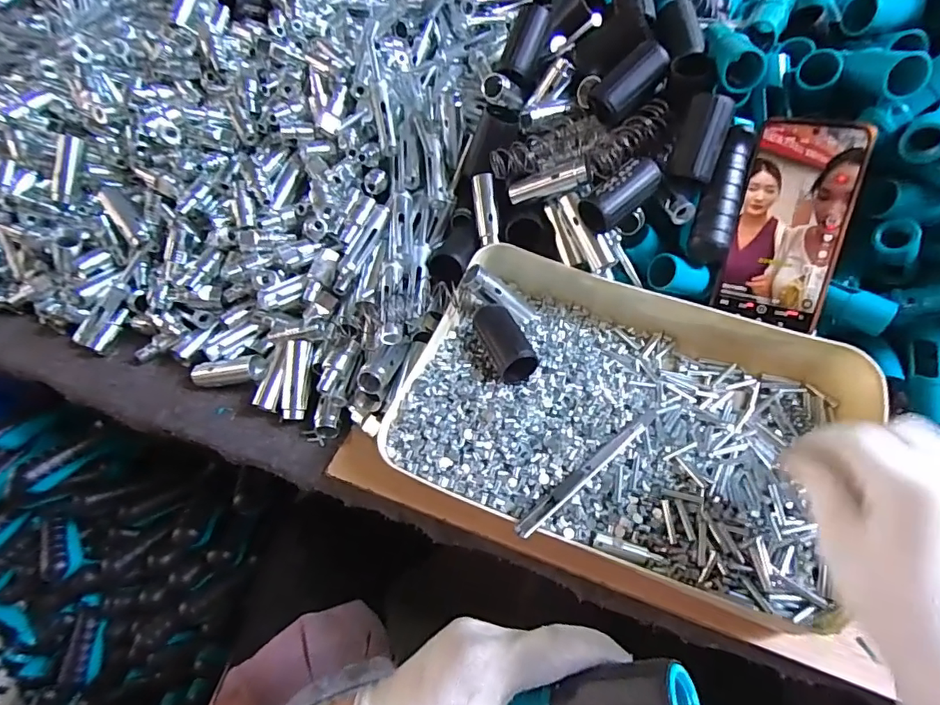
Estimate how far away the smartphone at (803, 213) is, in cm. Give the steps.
Edge pixels: (825, 121), (765, 322)
Real span across the line of sight ≈ 16.5 cm
Span in the image = sqrt((825 - 765)^2 + (322 - 121)^2) = 210 px
Focal length ≈ 510 px
Depth = focal length * real span / span in the image = 510 * 16.5 / 210 = 40.1 cm
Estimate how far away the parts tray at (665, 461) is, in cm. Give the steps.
Edge pixels: (378, 435), (822, 566)
Real span across the line of sight ≈ 35.5 cm
Span in the image = sqrt((822 - 378)^2 + (566 - 435)^2) = 463 px
Depth = focal length * real span / span in the image = 510 * 35.5 / 463 = 39.1 cm
